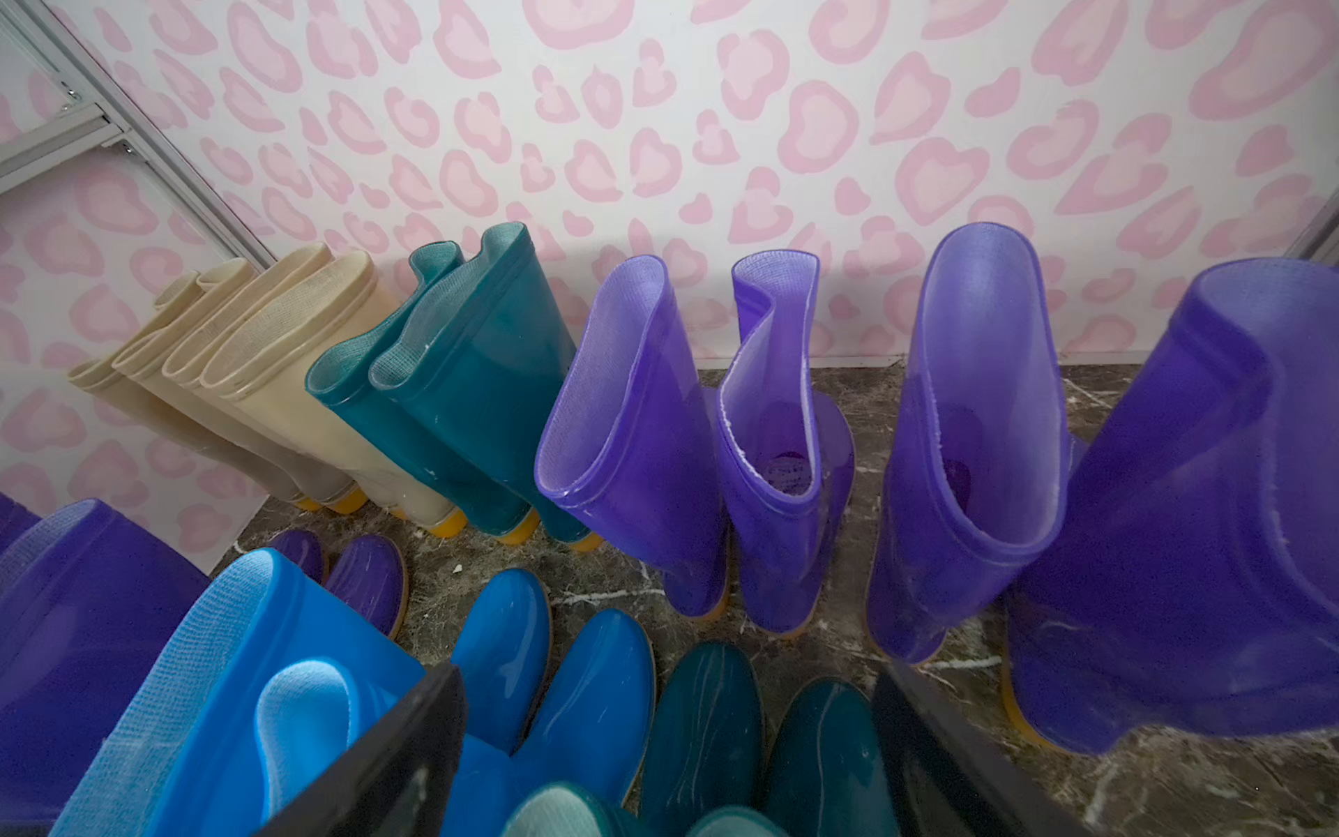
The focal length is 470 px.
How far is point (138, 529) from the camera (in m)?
0.34
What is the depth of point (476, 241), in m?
0.61
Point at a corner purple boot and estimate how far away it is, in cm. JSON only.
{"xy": [625, 460], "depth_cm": 22.9}
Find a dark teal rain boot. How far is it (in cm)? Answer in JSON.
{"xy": [471, 370], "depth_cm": 32.4}
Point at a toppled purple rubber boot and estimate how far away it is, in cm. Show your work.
Location: (369, 579)
Opposite edges: (342, 552), (406, 603)
Size in pixels = sqrt((406 - 342)**2 + (603 - 552)**2) = 82 px
Actual size ~ 9.1 cm
Distance = focal length * actual size / size in pixels = 470 * 9.1 / 82 = 52.2 cm
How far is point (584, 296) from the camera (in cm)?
63.3
